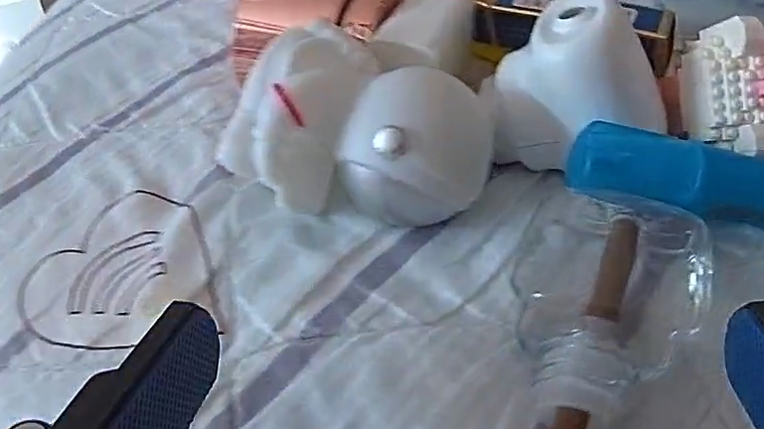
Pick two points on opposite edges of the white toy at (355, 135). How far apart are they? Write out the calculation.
Physical size ≈ 6.8 cm
Edge pixels: (243, 89), (482, 188)
Size in the image = √((482 − 243)² + (188 − 89)²) = 259 px
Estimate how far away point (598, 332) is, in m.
0.126
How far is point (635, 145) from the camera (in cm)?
14.5
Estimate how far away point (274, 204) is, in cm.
17.5
